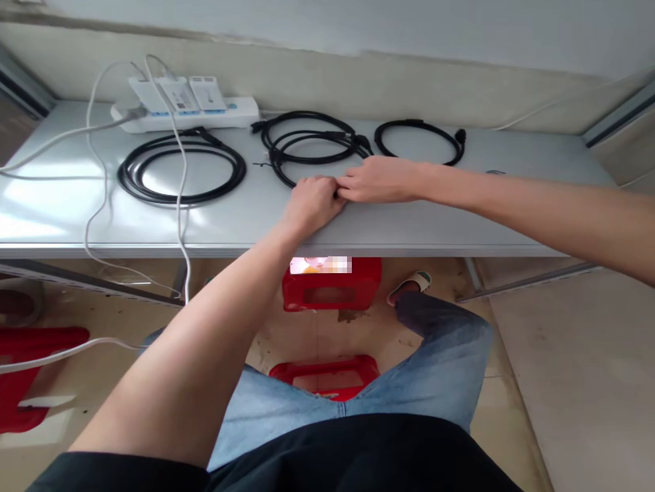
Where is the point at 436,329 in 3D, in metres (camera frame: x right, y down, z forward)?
(0.277, 0.277, 0.597)

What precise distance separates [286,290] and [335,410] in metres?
0.456

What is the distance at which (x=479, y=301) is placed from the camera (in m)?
1.039

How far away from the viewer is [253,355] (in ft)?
3.143

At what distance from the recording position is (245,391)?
1.527ft

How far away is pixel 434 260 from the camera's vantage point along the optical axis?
1.111 metres

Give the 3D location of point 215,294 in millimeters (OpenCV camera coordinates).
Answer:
(-86, 51, 204)

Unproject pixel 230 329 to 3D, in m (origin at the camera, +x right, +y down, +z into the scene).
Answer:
(-0.068, 0.079, 0.184)

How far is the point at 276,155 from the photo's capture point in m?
0.440

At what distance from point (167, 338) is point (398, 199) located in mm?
283

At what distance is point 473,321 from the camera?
22.29 inches

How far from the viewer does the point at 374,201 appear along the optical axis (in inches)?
12.88

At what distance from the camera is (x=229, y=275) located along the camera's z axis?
0.232 meters

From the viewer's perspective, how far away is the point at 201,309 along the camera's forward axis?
7.44 inches
